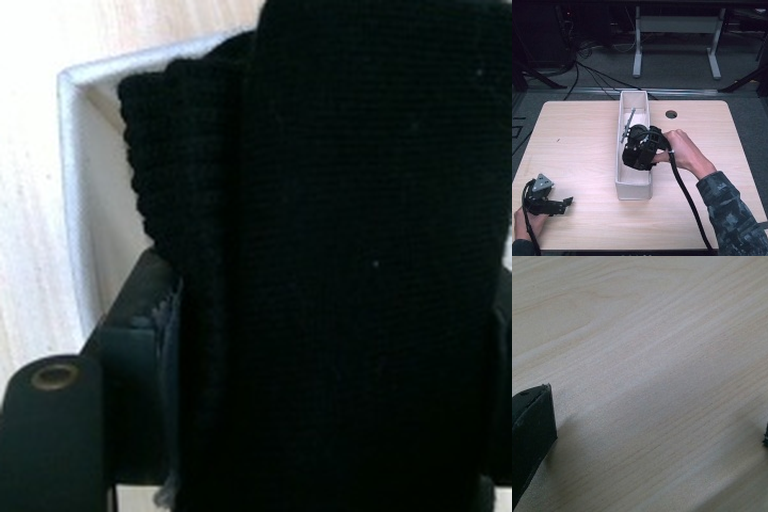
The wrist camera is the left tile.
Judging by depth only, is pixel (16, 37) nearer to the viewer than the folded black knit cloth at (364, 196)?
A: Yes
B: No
B
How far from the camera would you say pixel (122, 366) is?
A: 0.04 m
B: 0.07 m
B
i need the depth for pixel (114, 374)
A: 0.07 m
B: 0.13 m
A
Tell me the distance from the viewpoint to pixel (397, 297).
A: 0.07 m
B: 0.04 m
A
